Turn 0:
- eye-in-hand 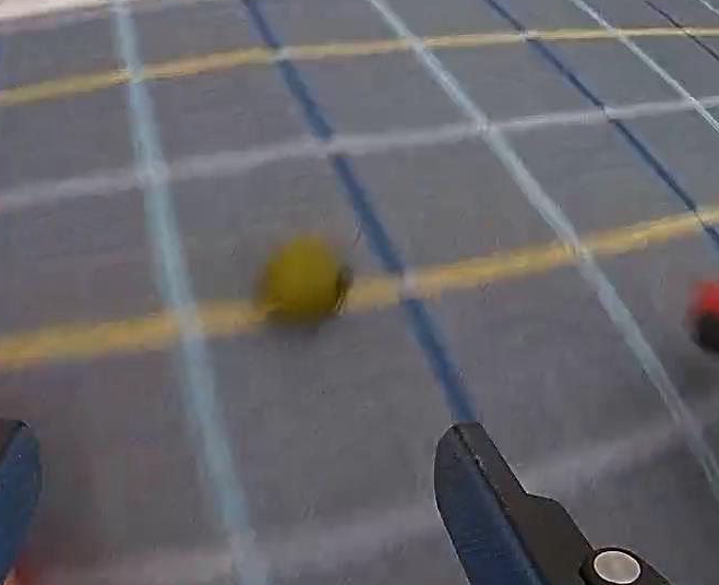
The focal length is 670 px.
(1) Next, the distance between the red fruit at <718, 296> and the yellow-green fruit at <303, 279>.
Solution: 18.7 centimetres
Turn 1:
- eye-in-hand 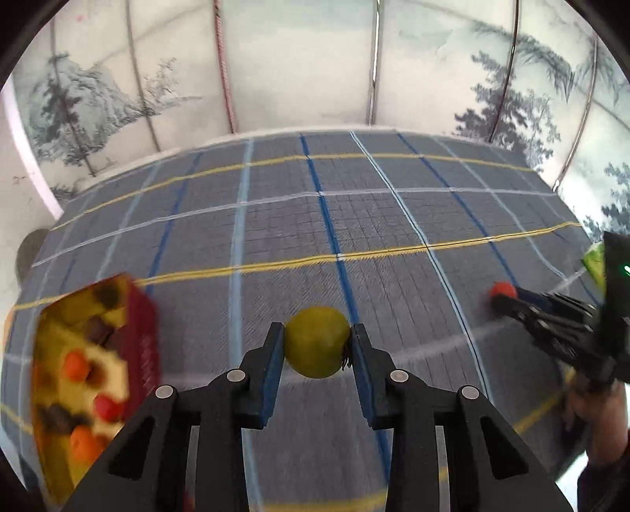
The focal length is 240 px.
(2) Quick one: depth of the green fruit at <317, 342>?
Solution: 10.7 centimetres
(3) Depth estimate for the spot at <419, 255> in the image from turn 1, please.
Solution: 24.8 centimetres
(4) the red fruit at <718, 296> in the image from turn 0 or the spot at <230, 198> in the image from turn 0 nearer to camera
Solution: The red fruit at <718, 296> in the image from turn 0
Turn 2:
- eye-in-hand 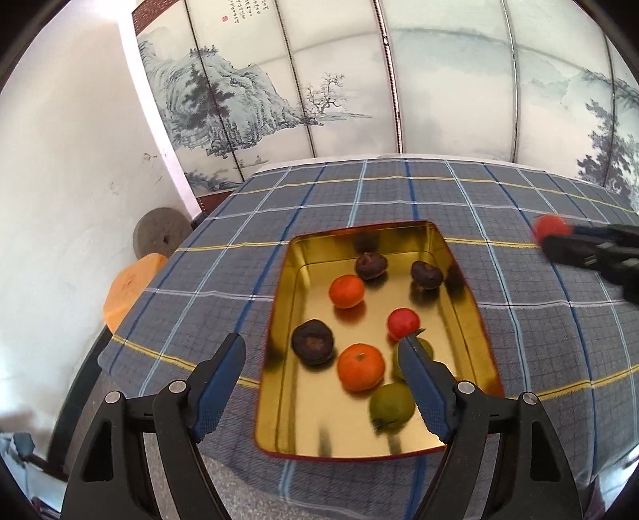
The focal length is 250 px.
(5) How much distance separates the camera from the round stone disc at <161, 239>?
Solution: 138.1 centimetres
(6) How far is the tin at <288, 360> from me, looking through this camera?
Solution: 23.2 centimetres
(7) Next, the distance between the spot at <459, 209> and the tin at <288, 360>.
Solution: 35.5 centimetres
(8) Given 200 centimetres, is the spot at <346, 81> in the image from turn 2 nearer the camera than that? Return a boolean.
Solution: True
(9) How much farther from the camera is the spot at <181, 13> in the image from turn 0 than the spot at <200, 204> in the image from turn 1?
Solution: 17.8 centimetres
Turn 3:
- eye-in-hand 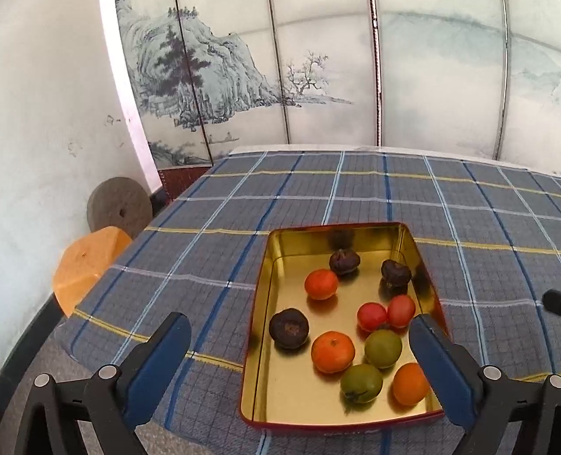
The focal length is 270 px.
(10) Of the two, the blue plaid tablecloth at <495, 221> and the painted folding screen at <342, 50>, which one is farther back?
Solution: The painted folding screen
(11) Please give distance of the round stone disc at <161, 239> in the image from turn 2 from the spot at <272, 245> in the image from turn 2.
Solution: 140.5 centimetres
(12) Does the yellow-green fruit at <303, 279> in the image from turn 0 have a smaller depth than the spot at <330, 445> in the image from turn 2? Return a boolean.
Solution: False
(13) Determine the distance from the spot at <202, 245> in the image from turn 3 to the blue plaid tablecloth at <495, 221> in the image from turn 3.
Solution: 50.7 centimetres
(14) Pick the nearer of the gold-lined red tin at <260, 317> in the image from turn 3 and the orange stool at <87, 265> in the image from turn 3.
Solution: The gold-lined red tin
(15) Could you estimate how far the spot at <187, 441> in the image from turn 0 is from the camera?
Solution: 25.7 centimetres
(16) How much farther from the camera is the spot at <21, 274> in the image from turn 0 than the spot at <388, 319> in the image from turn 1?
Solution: 9.6 centimetres
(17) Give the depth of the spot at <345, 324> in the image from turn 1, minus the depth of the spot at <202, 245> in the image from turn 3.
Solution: -31.4 centimetres
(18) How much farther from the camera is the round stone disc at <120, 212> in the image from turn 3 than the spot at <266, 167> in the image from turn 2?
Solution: 76.9 centimetres
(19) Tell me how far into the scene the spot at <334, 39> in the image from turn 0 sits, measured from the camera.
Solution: 47.8 centimetres
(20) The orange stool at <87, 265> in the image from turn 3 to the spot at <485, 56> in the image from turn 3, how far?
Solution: 154.2 centimetres
